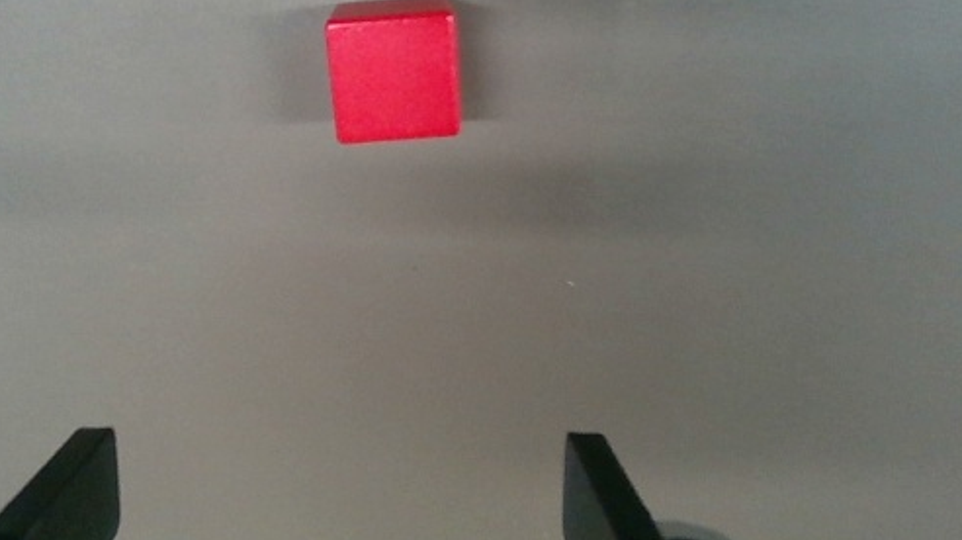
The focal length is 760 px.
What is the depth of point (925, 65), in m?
0.334
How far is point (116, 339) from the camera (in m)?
0.397
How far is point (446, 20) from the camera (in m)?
0.283
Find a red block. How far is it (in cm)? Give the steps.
Location: (390, 47)
Edge pixels: (332, 74), (459, 64)
Span in the image = sqrt((459 - 332)**2 + (74 - 64)**2) = 127 px
True span ~ 4.9 cm
Depth = focal length * true span / span in the image = 760 * 4.9 / 127 = 29.3 cm
